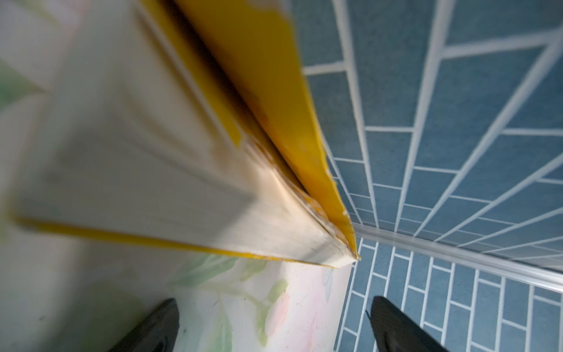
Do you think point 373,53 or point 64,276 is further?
point 373,53

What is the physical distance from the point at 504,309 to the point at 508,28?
1.912 ft

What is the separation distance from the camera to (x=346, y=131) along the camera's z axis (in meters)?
0.195

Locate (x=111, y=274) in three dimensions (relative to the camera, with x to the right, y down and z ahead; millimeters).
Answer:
(-60, 28, 73)

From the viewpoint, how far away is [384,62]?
11.8 cm

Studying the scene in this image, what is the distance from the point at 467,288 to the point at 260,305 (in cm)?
54.6

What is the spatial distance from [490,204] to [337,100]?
23.2cm

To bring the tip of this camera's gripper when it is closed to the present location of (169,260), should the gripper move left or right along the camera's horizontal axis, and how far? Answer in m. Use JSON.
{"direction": "left", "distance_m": 0.048}

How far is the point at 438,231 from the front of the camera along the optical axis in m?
0.387

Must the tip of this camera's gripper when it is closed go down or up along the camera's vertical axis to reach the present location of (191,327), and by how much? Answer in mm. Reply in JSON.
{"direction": "down", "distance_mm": 18}

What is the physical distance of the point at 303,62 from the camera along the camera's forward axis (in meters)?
0.138

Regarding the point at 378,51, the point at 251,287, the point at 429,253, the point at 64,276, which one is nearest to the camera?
the point at 64,276

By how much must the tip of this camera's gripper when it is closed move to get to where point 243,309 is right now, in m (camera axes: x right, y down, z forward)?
(-0.022, 0.030, 0.052)

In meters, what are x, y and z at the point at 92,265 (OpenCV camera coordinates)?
(-0.063, 0.023, 0.068)

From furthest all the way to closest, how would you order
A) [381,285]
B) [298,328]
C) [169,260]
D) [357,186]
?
[381,285], [357,186], [298,328], [169,260]

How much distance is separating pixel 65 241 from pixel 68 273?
0.010 m

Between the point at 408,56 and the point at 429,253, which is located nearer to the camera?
the point at 408,56

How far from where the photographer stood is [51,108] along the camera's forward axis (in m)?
0.058

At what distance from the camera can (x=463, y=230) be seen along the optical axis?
338 millimetres

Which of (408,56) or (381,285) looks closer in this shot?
(408,56)

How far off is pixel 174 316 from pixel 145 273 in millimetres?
21

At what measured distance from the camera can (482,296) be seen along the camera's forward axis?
1.424 ft

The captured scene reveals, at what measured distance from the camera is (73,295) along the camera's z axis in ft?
0.212

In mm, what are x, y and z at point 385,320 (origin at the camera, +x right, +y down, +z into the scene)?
(49, 52, 86)

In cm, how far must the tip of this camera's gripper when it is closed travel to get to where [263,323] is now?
10.1

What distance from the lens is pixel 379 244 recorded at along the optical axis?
559 mm

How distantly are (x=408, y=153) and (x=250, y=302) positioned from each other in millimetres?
194
